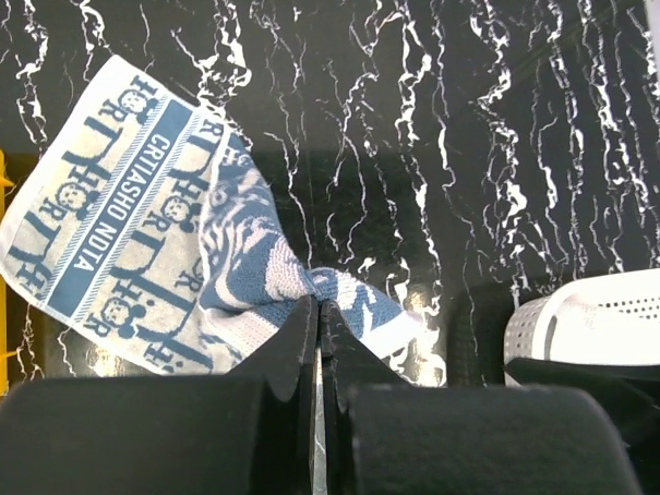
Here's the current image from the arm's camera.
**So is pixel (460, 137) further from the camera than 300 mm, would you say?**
Yes.

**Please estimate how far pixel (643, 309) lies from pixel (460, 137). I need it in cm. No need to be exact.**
Approx. 32 cm.

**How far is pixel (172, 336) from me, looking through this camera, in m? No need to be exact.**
Approx. 0.40 m.

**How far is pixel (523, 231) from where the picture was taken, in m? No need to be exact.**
Approx. 0.51 m.

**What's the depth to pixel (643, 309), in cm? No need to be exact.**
Approx. 54 cm.

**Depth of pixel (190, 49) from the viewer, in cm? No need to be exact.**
Approx. 44 cm.

